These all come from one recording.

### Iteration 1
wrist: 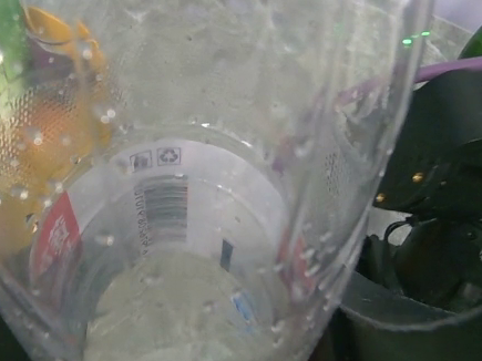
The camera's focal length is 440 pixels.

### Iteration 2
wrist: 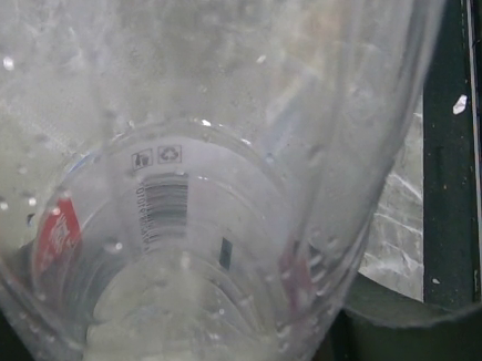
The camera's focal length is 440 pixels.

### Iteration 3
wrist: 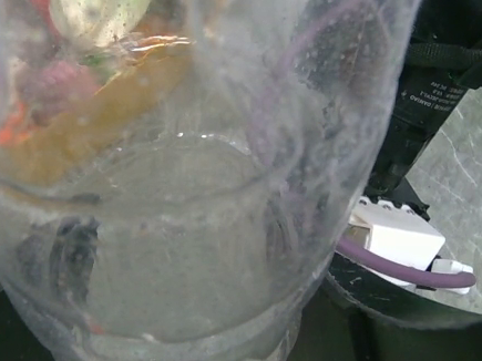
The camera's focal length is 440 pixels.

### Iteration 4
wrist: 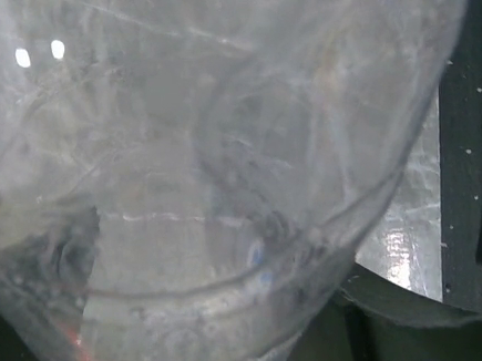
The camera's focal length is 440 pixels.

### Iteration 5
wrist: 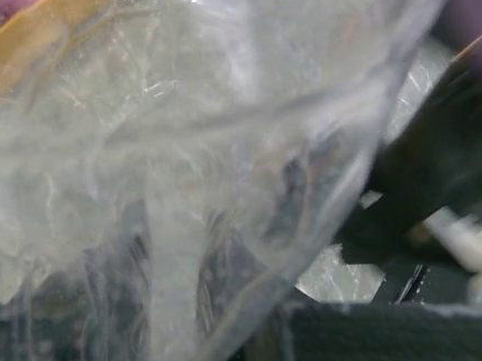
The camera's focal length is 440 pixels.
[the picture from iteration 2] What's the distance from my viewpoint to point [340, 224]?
Approximately 25.9 cm.
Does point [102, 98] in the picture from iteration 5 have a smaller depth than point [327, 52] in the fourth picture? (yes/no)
No.
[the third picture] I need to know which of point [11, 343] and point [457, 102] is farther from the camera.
Point [457, 102].
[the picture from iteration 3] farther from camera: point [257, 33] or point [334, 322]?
Point [257, 33].
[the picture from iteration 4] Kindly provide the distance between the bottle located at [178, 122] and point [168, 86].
Approximately 2.3 cm.
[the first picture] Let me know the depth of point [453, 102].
Approximately 18.3 cm.
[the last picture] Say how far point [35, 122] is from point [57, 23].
Approximately 7.8 cm.
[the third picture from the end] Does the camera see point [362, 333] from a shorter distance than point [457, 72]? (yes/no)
Yes.
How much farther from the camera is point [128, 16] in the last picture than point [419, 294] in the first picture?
4.9 cm.
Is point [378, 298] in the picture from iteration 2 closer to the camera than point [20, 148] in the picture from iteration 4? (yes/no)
Yes.
